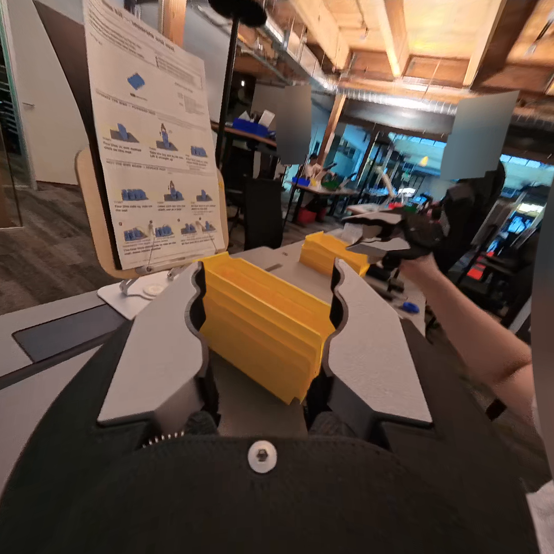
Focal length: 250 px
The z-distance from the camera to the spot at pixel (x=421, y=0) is 3.63m.
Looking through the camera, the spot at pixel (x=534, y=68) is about 4.38m away.
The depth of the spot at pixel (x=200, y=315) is 0.11m.
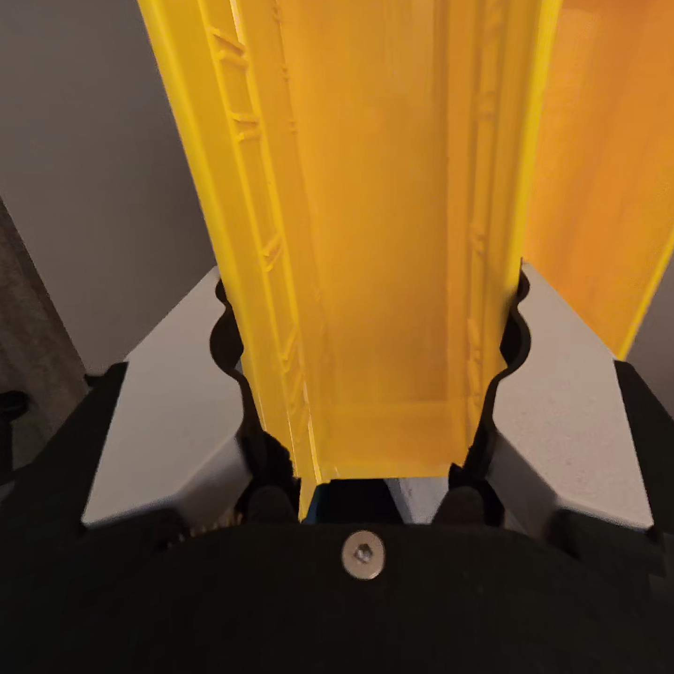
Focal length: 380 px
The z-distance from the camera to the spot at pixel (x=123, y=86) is 0.36m.
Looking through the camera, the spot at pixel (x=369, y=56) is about 0.16m away.
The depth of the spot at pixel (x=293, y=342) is 0.19m.
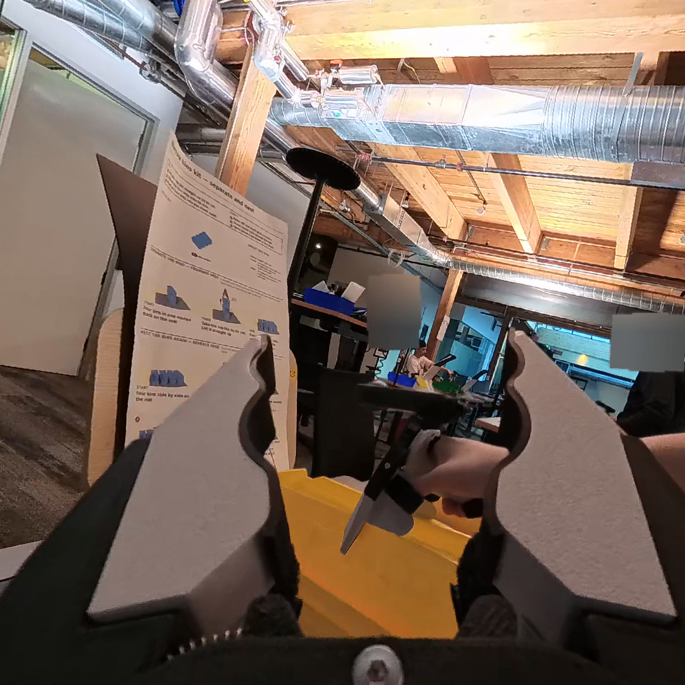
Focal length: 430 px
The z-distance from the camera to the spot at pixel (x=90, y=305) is 4.22m.
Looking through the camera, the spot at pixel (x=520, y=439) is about 0.09m away.
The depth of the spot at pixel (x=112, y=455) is 0.50m.
